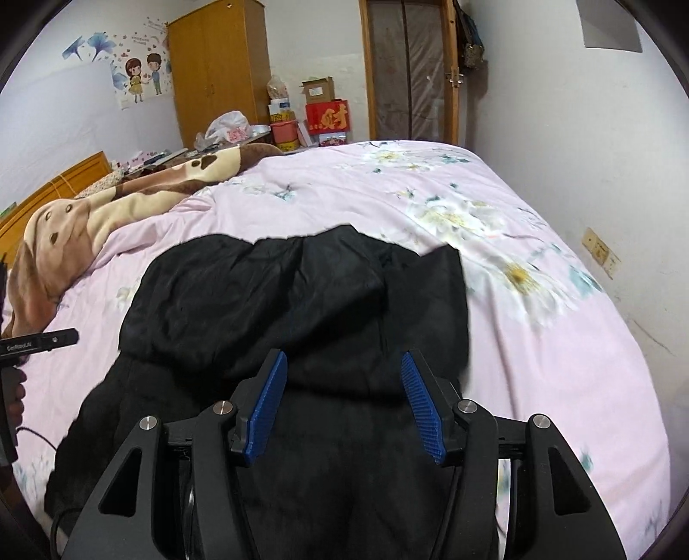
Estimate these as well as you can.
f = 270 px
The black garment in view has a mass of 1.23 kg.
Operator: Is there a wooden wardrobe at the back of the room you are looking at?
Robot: Yes, a wooden wardrobe stands at the back of the room.
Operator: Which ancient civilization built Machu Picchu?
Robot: The Inca
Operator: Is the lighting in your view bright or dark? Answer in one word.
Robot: Bright
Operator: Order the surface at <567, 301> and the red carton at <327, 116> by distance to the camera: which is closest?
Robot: the surface at <567, 301>
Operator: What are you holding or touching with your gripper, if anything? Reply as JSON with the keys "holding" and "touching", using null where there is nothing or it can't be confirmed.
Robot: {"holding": null, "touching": null}
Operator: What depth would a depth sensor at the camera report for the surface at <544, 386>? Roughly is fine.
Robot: 199 millimetres
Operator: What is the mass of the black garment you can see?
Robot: 1.23 kg
